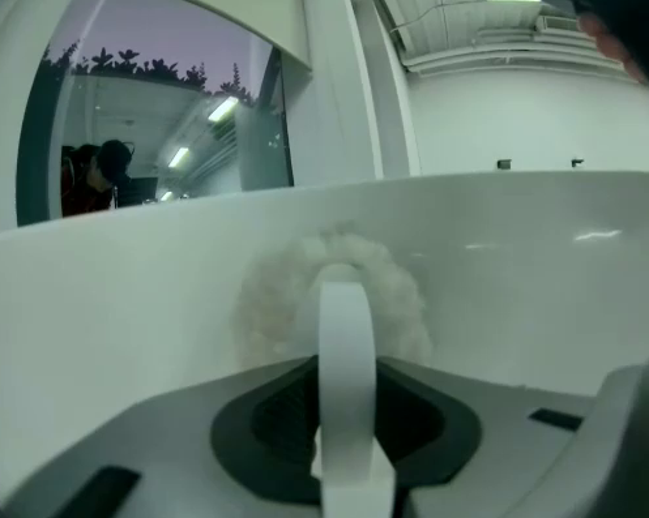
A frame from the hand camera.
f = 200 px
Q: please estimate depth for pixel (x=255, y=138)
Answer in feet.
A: 2.6
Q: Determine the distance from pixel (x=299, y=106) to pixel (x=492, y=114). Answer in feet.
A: 9.0
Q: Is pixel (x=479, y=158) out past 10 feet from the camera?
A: No.
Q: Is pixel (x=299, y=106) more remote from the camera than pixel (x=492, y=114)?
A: No.
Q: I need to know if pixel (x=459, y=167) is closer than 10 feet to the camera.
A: Yes.
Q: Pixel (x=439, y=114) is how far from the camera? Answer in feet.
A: 6.6
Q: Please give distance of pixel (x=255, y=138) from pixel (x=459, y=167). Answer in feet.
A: 8.2
